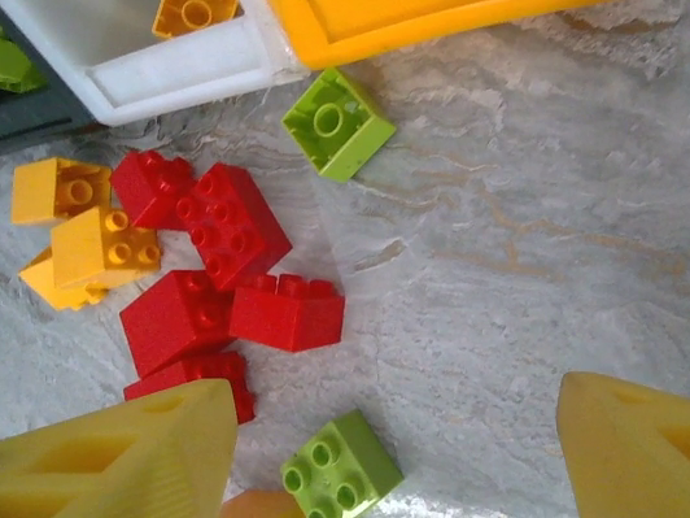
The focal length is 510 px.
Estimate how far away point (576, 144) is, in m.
0.174
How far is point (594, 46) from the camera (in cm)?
17.5
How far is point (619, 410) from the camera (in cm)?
7.4
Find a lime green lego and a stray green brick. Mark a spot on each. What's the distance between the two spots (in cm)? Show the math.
Lime green lego: pixel (335, 122), depth: about 20.2 cm
Stray green brick: pixel (4, 68), depth: about 26.2 cm
Difference in the image plane: about 18.4 cm
Depth difference = 26.2 - 20.2 = 6.0 cm
Total distance = sqrt(difference in the image plane^2 + depth difference^2) = sqrt(18.4^2 + 6.0^2) = 19.4 cm
